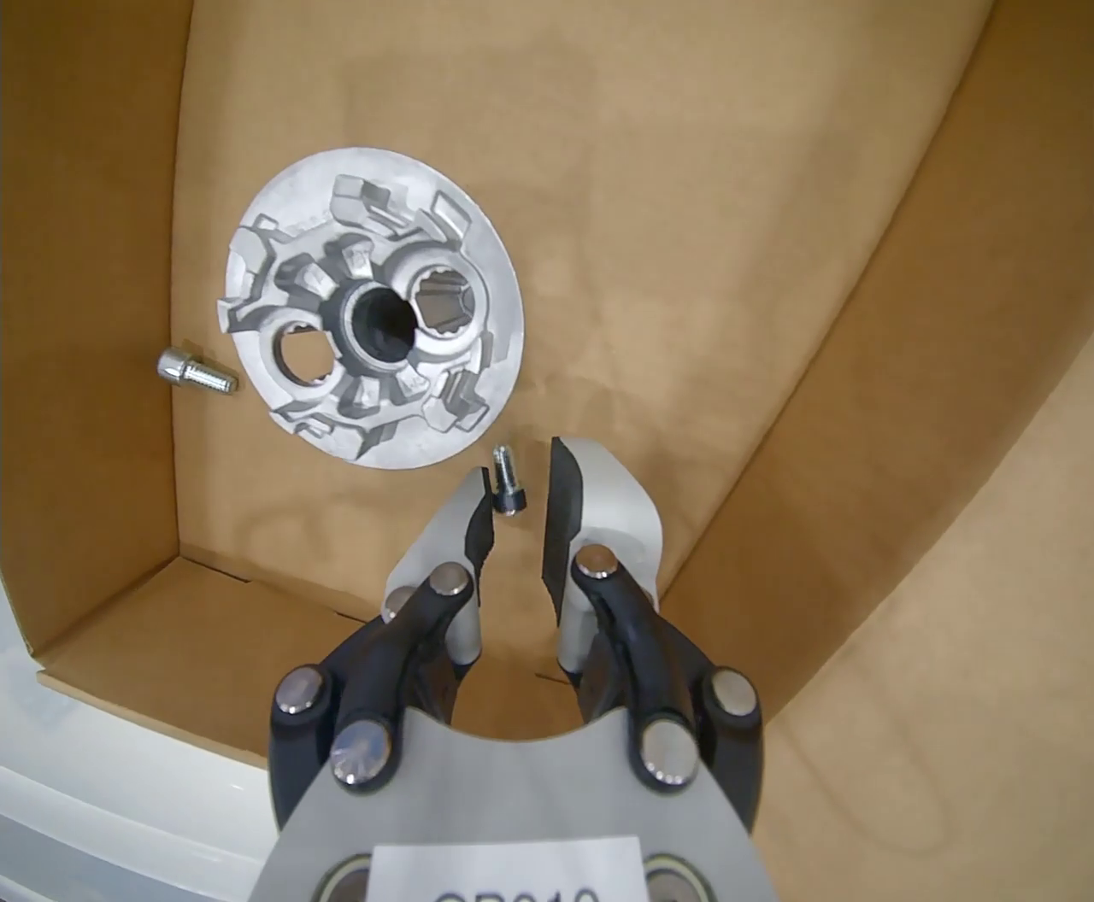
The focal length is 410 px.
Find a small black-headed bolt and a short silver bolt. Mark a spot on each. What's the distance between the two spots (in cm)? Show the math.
Small black-headed bolt: at (508, 484), depth ~ 11.9 cm
Short silver bolt: at (197, 371), depth ~ 13.5 cm
Gap in the image plane ~ 11.3 cm
Depth gap = 13.5 - 11.9 = 1.6 cm
Distance = sqrt(gap in the image plane**2 + depth gap**2) = sqrt(11.3**2 + 1.6**2) = 11.4 cm
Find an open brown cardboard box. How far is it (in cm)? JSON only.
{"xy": [685, 213], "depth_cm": 11.5}
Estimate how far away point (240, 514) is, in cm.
16.5
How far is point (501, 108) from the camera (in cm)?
10.7
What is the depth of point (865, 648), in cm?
9.5
